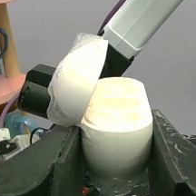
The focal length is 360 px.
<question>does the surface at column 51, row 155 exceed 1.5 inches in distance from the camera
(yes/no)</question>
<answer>Yes</answer>
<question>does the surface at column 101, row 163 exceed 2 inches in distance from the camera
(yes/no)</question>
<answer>Yes</answer>
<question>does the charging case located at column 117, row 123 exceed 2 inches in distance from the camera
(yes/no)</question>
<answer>Yes</answer>
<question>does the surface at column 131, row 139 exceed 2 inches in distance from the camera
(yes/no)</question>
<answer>Yes</answer>
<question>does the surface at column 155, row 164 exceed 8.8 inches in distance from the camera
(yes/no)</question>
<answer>No</answer>
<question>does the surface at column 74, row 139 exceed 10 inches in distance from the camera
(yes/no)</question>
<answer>No</answer>
